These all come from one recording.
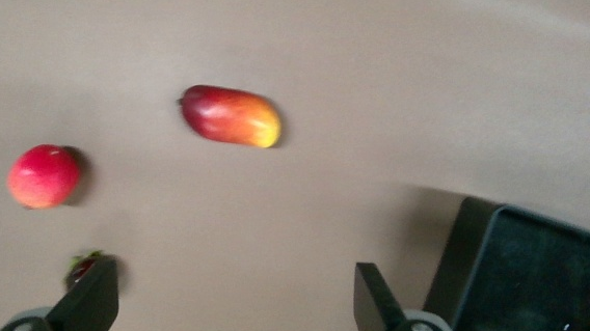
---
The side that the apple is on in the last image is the left.
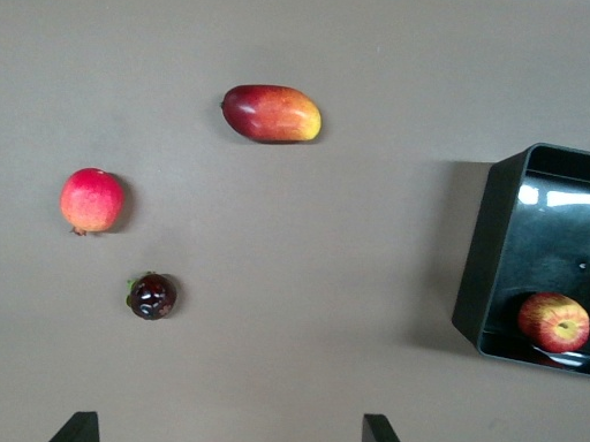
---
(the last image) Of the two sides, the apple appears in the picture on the right.
